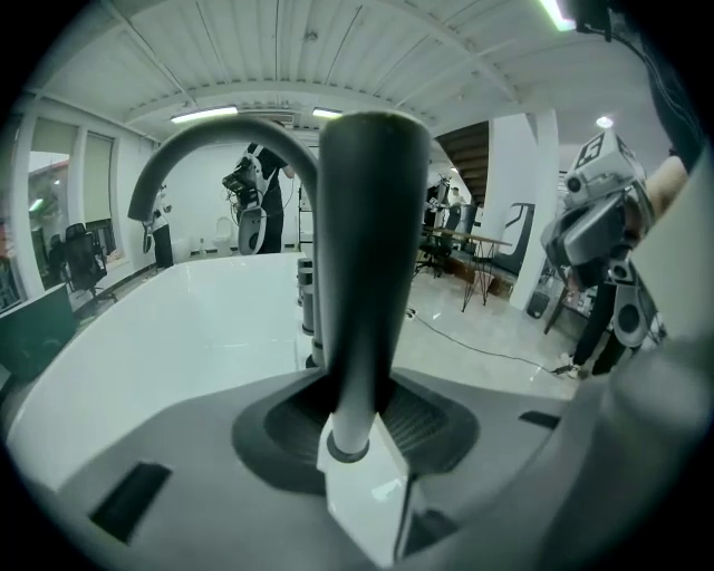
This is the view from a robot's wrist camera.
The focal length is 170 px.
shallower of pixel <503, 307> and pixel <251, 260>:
pixel <251, 260>
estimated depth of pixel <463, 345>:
3.4 ft
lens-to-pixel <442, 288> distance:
6.4 ft
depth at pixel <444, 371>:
2.7 ft
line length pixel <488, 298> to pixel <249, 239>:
8.8 ft
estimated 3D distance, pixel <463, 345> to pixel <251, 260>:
4.7 ft
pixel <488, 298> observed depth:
5.8 ft
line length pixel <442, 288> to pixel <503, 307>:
2.5 ft
